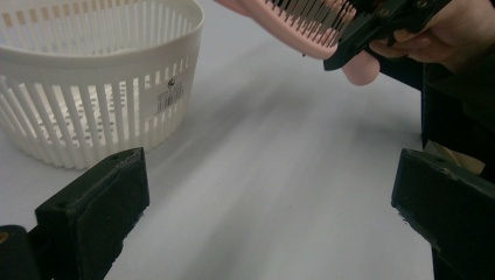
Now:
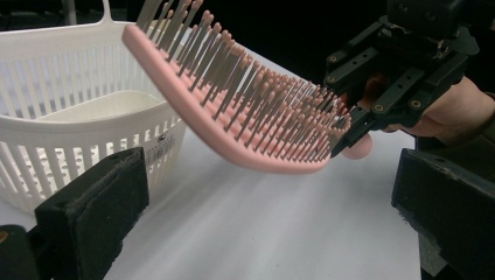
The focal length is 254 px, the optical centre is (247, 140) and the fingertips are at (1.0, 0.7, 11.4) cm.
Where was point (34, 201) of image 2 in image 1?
[53, 147]
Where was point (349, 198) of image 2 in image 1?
[352, 141]
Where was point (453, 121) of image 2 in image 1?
[462, 40]
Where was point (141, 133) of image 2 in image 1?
[152, 74]
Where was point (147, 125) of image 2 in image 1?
[157, 66]
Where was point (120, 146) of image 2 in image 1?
[133, 86]
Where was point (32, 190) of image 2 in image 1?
[52, 136]
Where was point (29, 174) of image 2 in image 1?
[49, 118]
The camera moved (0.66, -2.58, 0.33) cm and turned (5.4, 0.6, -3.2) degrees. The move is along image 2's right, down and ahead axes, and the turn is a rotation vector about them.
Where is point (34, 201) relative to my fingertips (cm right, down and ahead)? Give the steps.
Match in image 1: (53, 147)
Lens distortion: small
Without the rotation = (53, 147) rotated by (-5.4, -0.6, 3.2) degrees = (47, 160)
Shift in y = 160 - 201 = -41 px
Pixels from centre = 160 - 140 = 20 px
Depth = (focal length · move down - pixels from centre · move ahead) / shift = (254 · (-2.58) - 20 · 0.33) / (-41) = (-655.32 - 6.6) / (-41) = -661.92 / (-41) = 16.1 cm
Right of the camera ≈ -13.7 cm
Down from the camera ≈ 3.9 cm
Offset = (right, down, depth) - fingertips = (-13.7, 3.9, 16.1) - (1.0, 0.7, 11.4) = (-14.7, 3.2, 4.7) cm
Is that point where the fingertips would close? no
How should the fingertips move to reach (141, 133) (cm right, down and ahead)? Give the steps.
Match in image 1: (152, 74)
Lens distortion: small
Without the rotation = (152, 74) rotated by (-5.4, -0.6, 3.2) degrees = (154, 94)
Shift in y = 94 - 133 = -39 px
Pixels from centre = 94 - 140 = -46 px
Depth = (focal length · move down - pixels from centre · move ahead) / shift = (254 · (-2.58) - (-46) · 0.33) / (-39) = (-655.32 - (-15.18)) / (-39) = -640.14 / (-39) = 16.4 cm
Right of the camera = (x - centre x) · depth / focal length = (141 - 247) · 16.4 / 254 = -6.8 cm
Down from the camera = (y - centre y) · depth / focal length = (133 - 140) · 16.4 / 254 = -0.5 cm
Offset = (right, down, depth) - fingertips = (-6.8, -0.5, 16.4) - (1.0, 0.7, 11.4) = (-7.8, -1.2, 5.0) cm
Is that point where the fingertips would close? no
